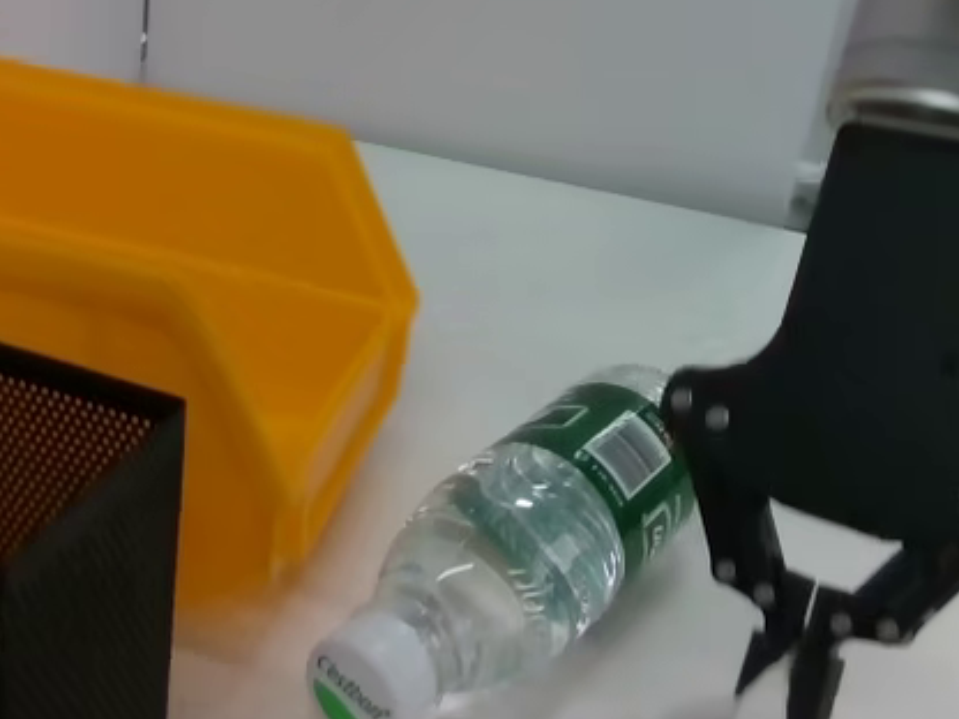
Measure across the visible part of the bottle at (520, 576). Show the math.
Physical size: about 5.8 cm
Edges: (444, 482), (573, 641)
Size in pixels = sqrt((573 - 444)^2 + (641 - 482)^2) = 205 px
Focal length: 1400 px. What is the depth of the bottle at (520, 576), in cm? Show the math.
Distance = focal length * physical size / size in pixels = 1400 * 5.8 / 205 = 39.6 cm
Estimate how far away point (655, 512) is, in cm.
43.6
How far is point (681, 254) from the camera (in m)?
0.73
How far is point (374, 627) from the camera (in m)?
0.36
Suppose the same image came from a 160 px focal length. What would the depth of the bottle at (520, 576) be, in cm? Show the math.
Distance = focal length * physical size / size in pixels = 160 * 5.8 / 205 = 4.5 cm
